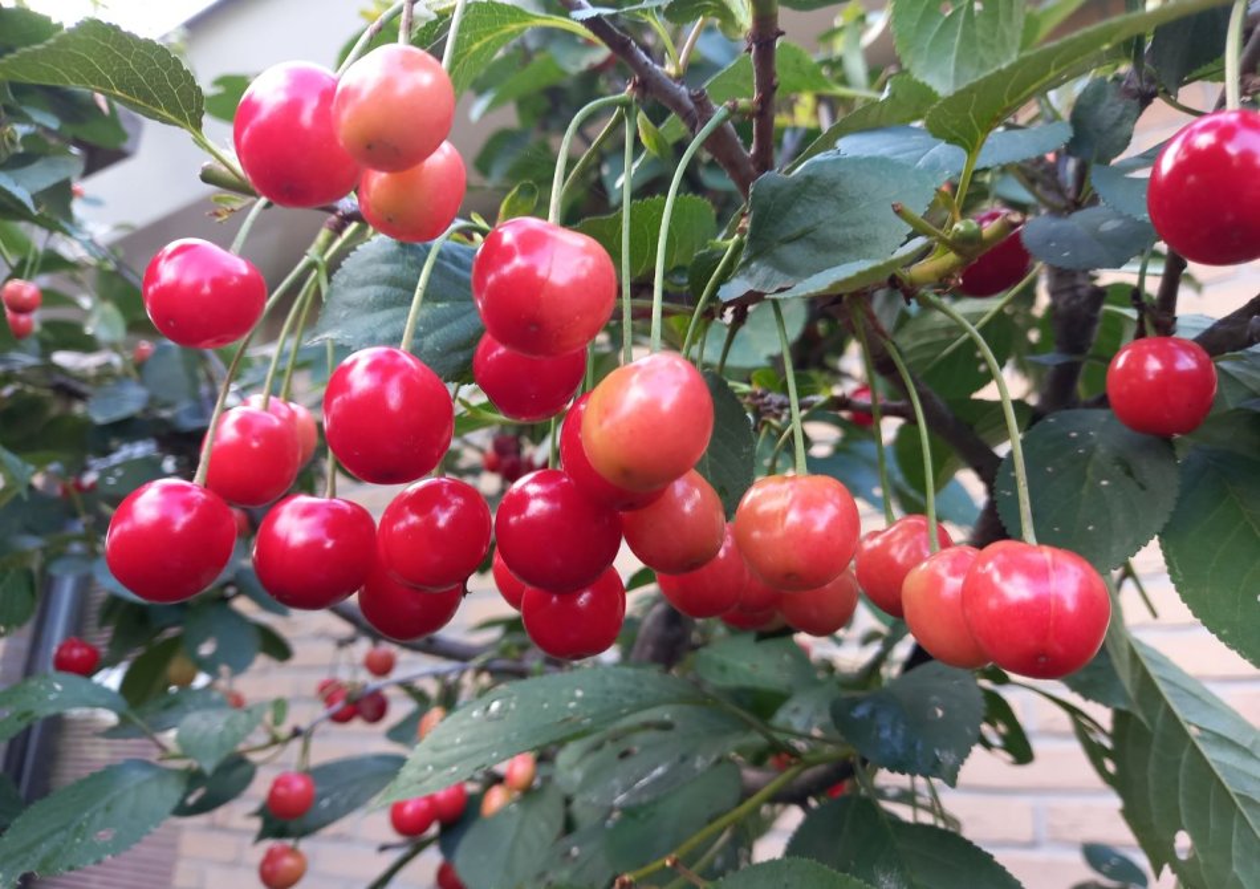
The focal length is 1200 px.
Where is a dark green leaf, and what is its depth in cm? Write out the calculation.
Pixel: (1092, 486)
Edge pixels: (999, 469), (1175, 502)
Apparent span = √((1175 − 999)² + (502 − 469)²) = 179 px
Actual span ≈ 2.9 cm
Depth = focal length × actual span / apparent span = 1200 × 2.9 / 179 = 19.4 cm
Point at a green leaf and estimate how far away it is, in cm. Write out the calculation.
Pixel: (532, 722)
Edge pixels: (386, 791), (681, 680)
Apparent span = √((681 − 386)² + (791 − 680)²) = 315 px
Actual span ≈ 5.7 cm
Depth = focal length × actual span / apparent span = 1200 × 5.7 / 315 = 21.7 cm
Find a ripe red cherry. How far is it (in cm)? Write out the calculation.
Pixel: (1036, 608)
Edge pixels: (967, 572), (1101, 642)
Apparent span = √((1101 − 967)² + (642 − 572)²) = 151 px
Actual span ≈ 1.9 cm
Depth = focal length × actual span / apparent span = 1200 × 1.9 / 151 = 15.1 cm
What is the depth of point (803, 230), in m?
0.165
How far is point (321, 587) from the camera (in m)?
0.172
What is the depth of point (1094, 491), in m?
0.192
